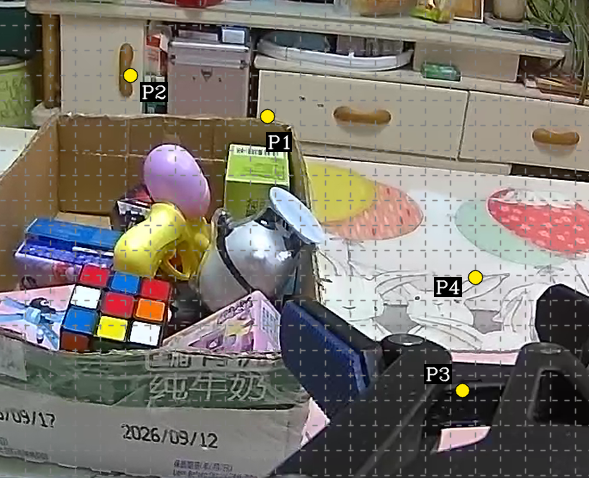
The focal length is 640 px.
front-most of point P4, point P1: Point P4.
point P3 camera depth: 0.10 metres.
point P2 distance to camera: 1.47 metres.
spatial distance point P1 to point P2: 0.34 metres.
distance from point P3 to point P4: 0.46 metres.
